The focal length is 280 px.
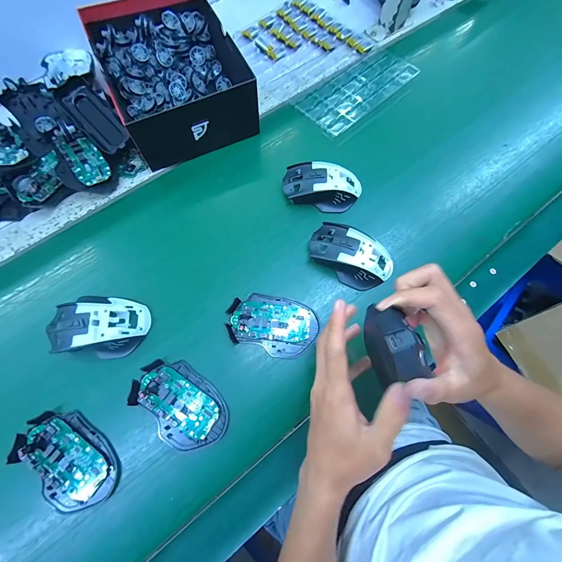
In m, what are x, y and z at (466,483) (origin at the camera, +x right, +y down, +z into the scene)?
(0.227, 0.248, 0.346)

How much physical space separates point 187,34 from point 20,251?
42.9 cm

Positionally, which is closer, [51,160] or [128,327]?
[128,327]

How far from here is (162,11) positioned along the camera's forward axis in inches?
17.97

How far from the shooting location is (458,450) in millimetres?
406

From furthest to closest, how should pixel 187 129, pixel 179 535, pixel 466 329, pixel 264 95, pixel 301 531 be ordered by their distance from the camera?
pixel 264 95 > pixel 187 129 > pixel 179 535 > pixel 301 531 > pixel 466 329

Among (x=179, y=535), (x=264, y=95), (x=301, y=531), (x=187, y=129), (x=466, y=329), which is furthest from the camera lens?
(x=264, y=95)

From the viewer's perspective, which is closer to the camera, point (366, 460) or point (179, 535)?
point (366, 460)

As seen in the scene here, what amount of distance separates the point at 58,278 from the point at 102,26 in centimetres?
39.3

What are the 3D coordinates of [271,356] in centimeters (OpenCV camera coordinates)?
(-1.2, 9.5, 35.3)

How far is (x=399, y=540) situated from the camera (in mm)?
319

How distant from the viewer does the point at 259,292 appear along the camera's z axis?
0.381 metres

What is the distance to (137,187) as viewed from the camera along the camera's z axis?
43.4 centimetres

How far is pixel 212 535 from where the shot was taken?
0.986ft

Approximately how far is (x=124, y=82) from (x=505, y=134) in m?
0.635

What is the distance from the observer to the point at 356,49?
1.734 feet

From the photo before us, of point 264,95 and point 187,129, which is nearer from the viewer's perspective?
point 187,129

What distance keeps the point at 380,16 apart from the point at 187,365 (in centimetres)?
71.3

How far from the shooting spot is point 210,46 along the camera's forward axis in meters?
0.482

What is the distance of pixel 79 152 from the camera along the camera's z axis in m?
0.413

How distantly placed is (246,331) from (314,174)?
238 millimetres

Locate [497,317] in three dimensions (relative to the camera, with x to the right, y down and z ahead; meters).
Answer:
(0.534, 0.090, 0.702)

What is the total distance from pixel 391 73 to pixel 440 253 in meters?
0.347
